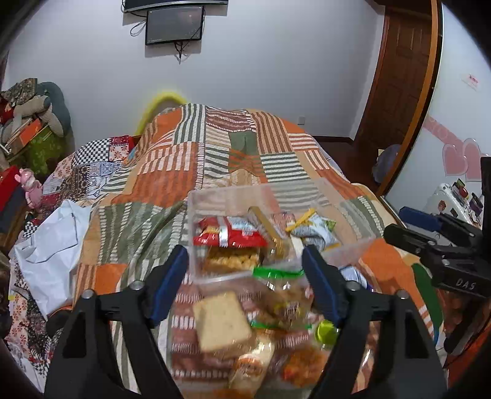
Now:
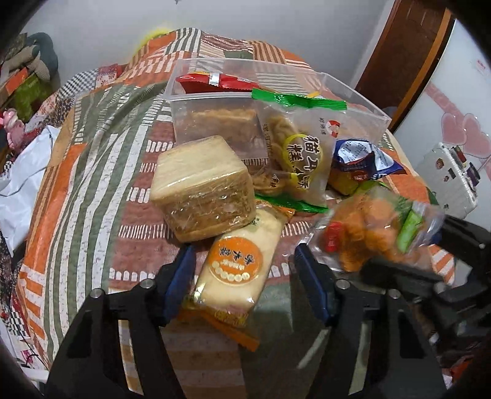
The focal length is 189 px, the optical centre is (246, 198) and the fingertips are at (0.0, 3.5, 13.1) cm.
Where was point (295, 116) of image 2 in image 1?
[283, 289]
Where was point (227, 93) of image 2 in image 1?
[235, 275]
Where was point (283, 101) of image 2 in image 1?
[276, 276]
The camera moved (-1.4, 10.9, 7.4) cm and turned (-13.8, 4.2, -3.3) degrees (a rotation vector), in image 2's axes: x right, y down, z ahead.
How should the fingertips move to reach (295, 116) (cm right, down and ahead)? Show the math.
Same point in image 1: (283, 289)
Lens distortion: too large to triangulate
Depth by eye: about 12.2 cm
Right of the camera: about 3.5 cm
Down from the camera: about -5.8 cm
Offset = (right, down, depth) - fingertips = (3.5, -5.8, 12.2) - (0.0, 3.5, 13.1) = (3.5, -9.3, -0.9) cm
Would closing now pinch that exact spot? no
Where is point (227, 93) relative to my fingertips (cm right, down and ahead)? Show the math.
Same point in image 1: (235, 275)
Lens distortion: too large to triangulate
Depth by eye: about 12.3 cm
Right of the camera: about -1.4 cm
Down from the camera: about -7.7 cm
Offset = (right, down, depth) - fingertips = (-1.4, -7.7, 12.3) - (0.0, 3.5, 13.1) = (-1.4, -11.2, -0.8) cm
Would closing now pinch that exact spot? no
